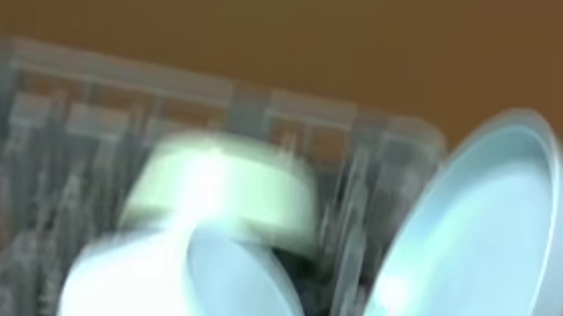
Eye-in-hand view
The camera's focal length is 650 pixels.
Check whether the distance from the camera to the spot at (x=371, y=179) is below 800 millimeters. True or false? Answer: true
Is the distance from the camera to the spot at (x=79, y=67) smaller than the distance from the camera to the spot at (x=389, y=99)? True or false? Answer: true
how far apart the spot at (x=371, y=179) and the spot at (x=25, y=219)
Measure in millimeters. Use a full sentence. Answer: Going straight from the spot at (x=371, y=179) to the spot at (x=25, y=219) covers 241 millimeters.
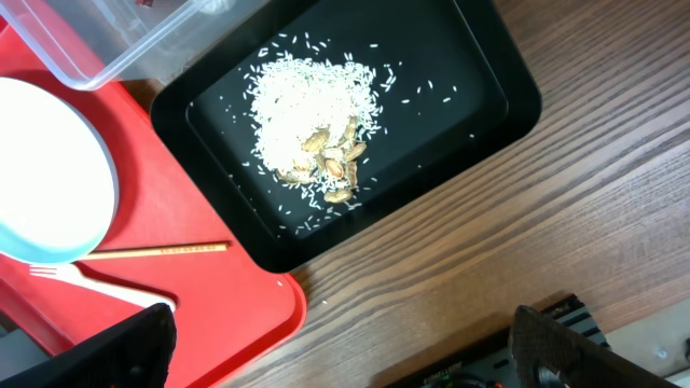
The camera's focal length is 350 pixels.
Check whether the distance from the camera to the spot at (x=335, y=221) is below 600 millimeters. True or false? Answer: true
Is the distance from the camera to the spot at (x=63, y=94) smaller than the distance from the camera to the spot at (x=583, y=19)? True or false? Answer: false
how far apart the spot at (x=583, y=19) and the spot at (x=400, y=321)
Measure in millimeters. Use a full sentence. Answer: Going straight from the spot at (x=583, y=19) to the spot at (x=400, y=321) covers 316 millimeters.
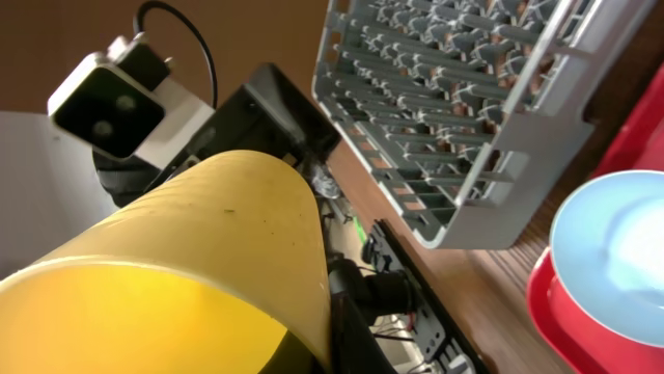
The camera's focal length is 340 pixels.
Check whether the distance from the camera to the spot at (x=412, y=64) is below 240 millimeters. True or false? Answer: false
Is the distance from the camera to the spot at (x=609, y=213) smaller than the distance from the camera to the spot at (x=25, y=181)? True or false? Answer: true
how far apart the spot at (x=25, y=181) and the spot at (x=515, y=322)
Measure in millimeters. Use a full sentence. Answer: Going straight from the spot at (x=25, y=181) to the spot at (x=515, y=322) covers 2615 millimeters.
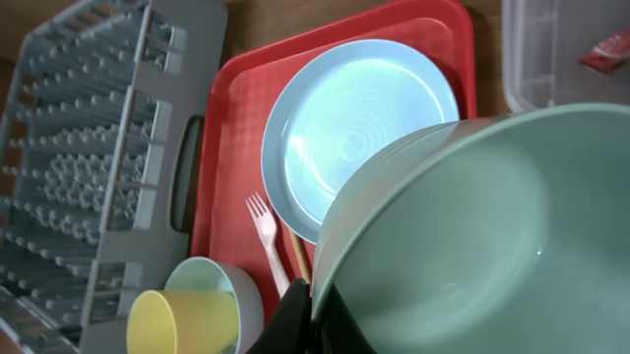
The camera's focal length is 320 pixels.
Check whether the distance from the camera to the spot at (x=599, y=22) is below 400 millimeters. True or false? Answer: true
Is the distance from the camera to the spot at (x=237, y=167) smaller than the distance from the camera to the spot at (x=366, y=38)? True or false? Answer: false
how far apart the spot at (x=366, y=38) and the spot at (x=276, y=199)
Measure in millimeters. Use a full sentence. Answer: Going straight from the spot at (x=366, y=38) to the spot at (x=276, y=199) covers 177 millimeters.
